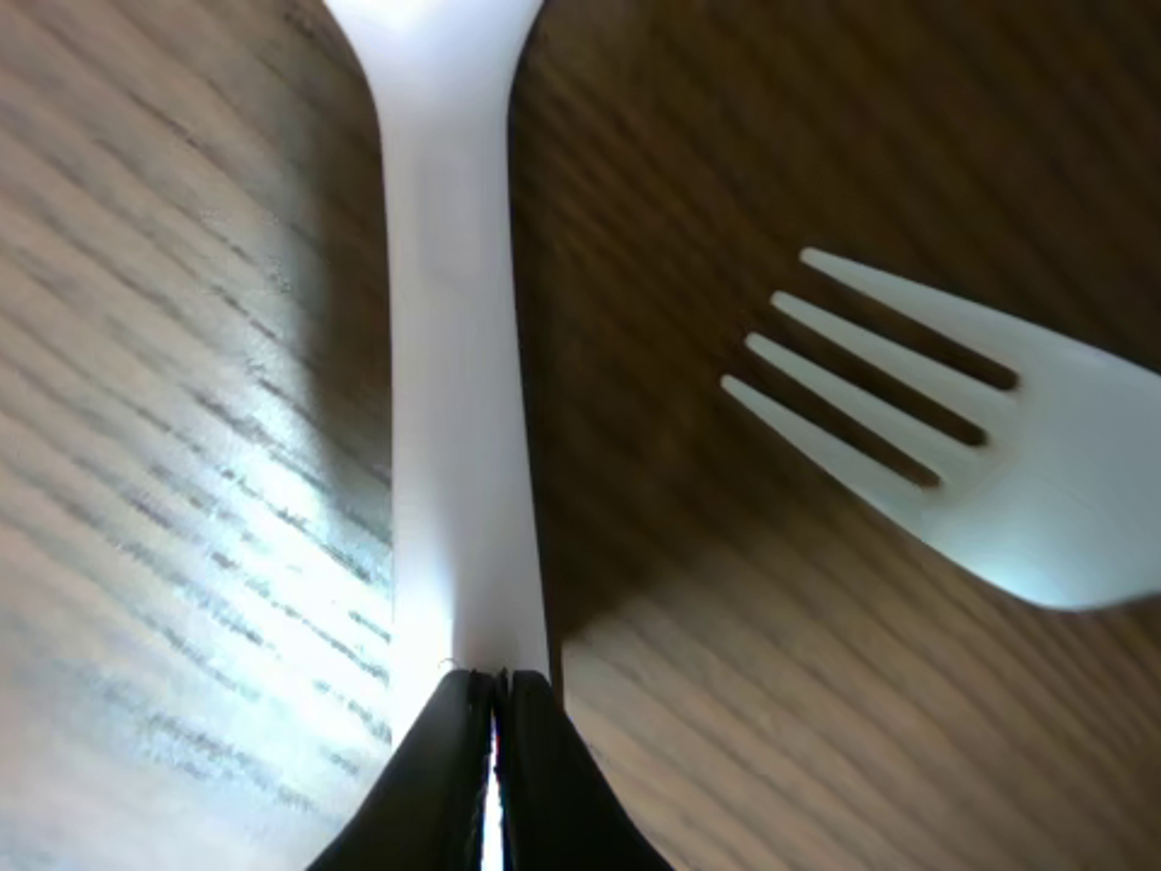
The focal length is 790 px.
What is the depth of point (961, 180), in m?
0.08
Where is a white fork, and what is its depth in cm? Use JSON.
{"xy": [1092, 509], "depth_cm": 8.9}
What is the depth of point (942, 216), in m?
0.08
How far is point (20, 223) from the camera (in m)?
0.09
